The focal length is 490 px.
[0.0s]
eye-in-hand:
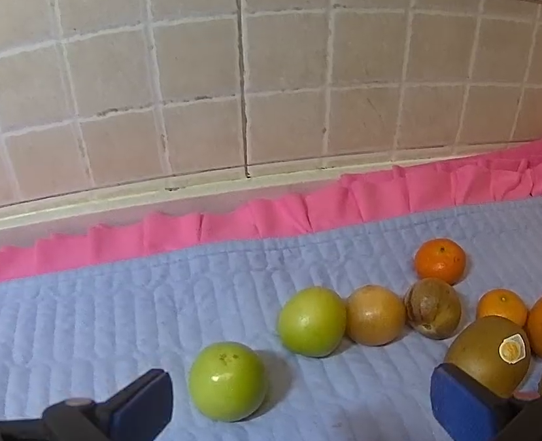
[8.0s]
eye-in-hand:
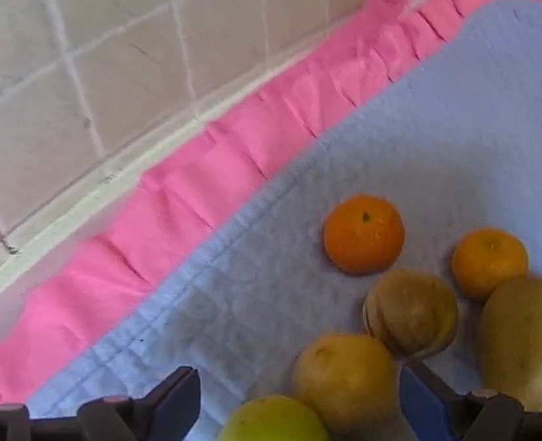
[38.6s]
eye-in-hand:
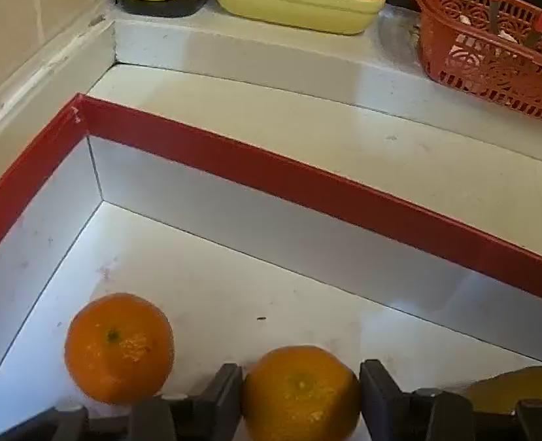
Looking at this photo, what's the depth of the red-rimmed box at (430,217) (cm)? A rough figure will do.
16 centimetres
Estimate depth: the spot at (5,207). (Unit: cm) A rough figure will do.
16 centimetres
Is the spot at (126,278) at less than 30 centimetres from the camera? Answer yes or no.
yes
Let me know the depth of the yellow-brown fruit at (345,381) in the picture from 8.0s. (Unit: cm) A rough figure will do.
18 centimetres
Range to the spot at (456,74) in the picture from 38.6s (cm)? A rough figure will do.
35 centimetres
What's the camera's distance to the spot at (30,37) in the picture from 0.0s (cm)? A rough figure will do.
34 centimetres
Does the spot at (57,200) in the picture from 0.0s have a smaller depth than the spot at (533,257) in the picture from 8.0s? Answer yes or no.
no
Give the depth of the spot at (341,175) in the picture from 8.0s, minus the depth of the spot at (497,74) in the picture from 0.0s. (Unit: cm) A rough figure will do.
-15 centimetres
